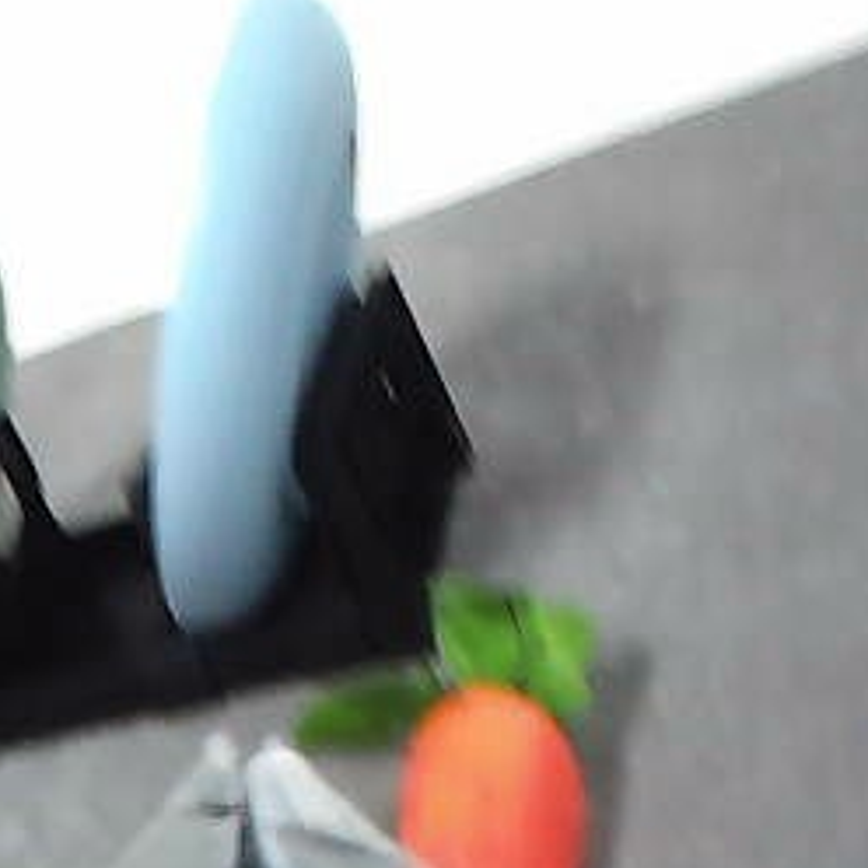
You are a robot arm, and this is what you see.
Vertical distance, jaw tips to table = 18.1 centimeters
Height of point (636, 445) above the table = 0.0 centimeters
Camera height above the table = 25.6 centimeters
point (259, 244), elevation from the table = 13.7 centimeters
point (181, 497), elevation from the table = 8.7 centimeters
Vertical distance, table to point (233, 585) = 4.7 centimeters
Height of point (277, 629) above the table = 2.0 centimeters
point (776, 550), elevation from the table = 0.0 centimeters
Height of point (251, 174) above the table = 15.3 centimeters
